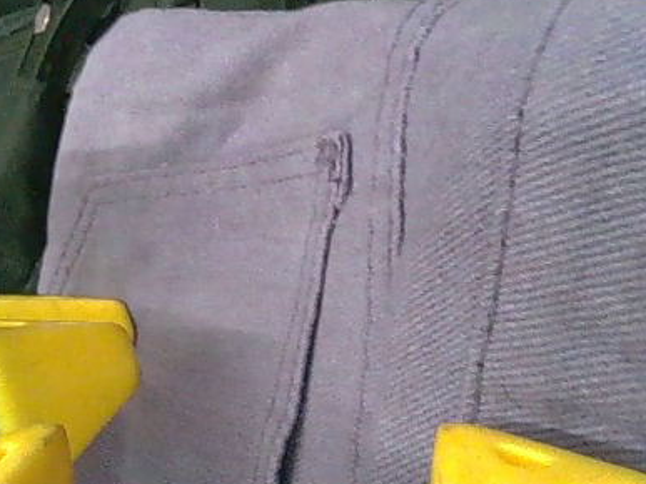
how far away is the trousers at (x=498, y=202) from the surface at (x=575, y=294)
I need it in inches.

0.7

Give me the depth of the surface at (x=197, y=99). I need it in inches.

7.4

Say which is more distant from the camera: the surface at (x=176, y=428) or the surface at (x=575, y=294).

surface at (x=176, y=428)

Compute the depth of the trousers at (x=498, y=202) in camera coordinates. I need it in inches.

4.1

